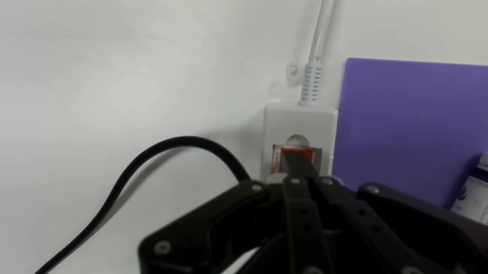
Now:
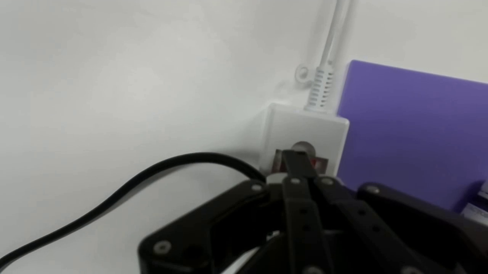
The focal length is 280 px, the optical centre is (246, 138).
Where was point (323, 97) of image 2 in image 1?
[313, 92]
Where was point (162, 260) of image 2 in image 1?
on the gripper
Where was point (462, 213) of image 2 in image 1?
[464, 186]
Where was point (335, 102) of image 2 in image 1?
[328, 95]
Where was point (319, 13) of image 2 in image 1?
[302, 12]
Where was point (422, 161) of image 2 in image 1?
[420, 141]
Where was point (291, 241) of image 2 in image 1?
on the gripper
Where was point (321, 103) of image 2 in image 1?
[313, 97]
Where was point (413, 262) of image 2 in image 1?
on the gripper
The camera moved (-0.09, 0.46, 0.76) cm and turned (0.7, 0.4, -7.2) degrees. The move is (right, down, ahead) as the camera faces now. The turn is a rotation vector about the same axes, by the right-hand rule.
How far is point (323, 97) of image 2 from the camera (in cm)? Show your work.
Match in image 1: (313, 92)
Lens distortion: small
With the camera's turn undone = (313, 92) rotated by (-0.7, -0.4, 7.2) degrees = (316, 104)
Disparity in x = 316 − 323 = -7 px, too small to triangulate
Depth by eye ≈ 20.1 cm
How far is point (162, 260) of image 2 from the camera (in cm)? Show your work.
Match in image 1: it moves with the camera, so can't triangulate
Depth by eye ≈ 8.1 cm
